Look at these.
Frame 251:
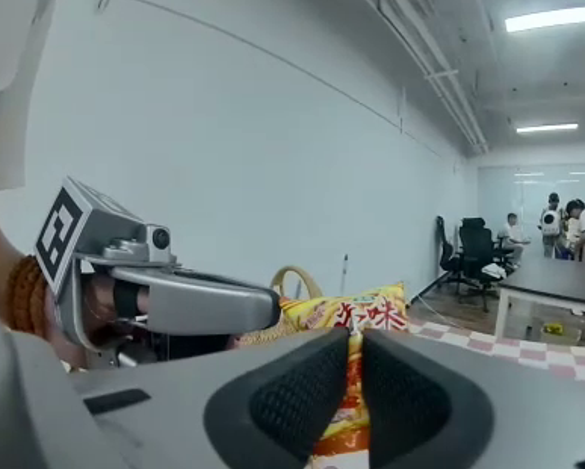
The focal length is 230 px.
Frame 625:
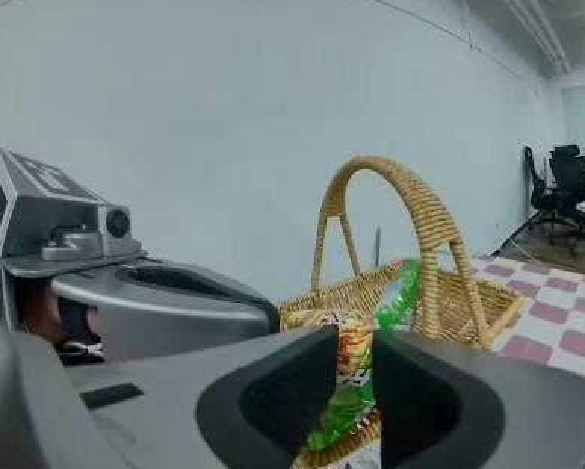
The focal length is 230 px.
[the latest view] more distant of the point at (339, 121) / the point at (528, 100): The point at (528, 100).
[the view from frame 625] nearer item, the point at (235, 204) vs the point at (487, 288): The point at (487, 288).
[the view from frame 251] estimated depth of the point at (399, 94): 2.00 metres.
